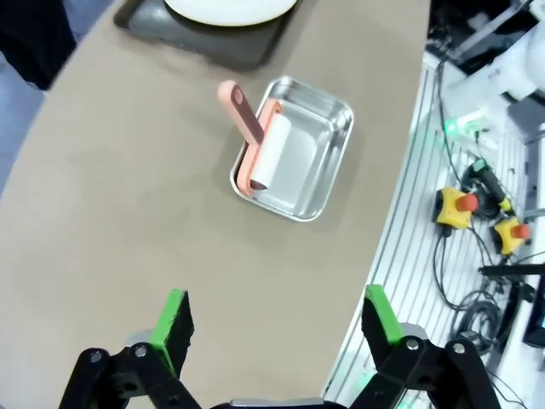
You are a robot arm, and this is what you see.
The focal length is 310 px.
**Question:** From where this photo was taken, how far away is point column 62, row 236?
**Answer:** around 38.0 cm

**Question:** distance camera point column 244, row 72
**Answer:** around 45.6 cm

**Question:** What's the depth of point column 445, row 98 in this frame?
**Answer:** around 68.5 cm

